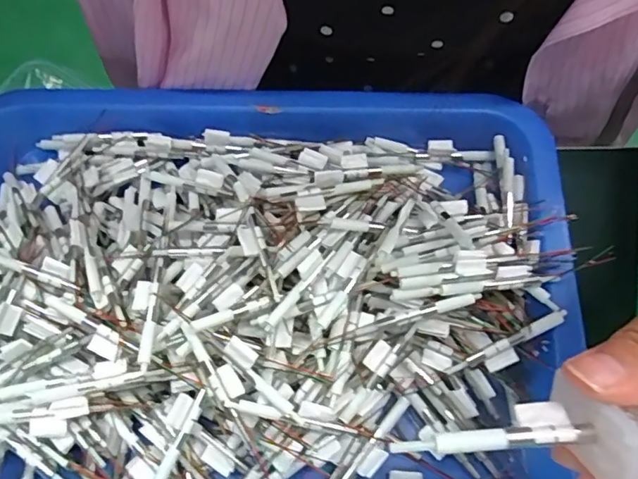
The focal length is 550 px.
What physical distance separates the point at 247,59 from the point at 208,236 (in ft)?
0.31

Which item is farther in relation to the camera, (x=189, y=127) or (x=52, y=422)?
(x=189, y=127)

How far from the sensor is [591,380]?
5.71 inches

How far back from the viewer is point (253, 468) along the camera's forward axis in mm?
251

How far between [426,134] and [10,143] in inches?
9.58

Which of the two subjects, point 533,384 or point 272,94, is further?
point 272,94

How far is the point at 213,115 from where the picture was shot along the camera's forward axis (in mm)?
313

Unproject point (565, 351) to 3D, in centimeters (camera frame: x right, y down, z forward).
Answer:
(11.3, 5.1, 25.2)

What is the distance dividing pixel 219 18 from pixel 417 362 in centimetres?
18.7

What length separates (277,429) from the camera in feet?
0.83

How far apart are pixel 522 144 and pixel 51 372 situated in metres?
0.27

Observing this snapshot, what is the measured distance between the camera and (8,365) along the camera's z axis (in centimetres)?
25.6

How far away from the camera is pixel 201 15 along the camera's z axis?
259mm

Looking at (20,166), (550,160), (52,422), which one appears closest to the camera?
(52,422)

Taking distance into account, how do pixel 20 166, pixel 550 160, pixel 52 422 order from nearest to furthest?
pixel 52 422 < pixel 550 160 < pixel 20 166

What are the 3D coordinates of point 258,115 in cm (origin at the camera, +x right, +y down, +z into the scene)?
(-3.5, -7.1, 31.4)

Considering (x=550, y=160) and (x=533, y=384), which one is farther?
(x=550, y=160)

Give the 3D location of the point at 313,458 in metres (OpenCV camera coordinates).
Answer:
(-0.002, 0.098, 0.246)

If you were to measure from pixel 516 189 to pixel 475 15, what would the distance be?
92 mm

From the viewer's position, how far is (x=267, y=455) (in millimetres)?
249

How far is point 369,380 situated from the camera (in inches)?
10.00

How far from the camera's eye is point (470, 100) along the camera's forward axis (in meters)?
0.31

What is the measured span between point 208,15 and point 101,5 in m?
0.08
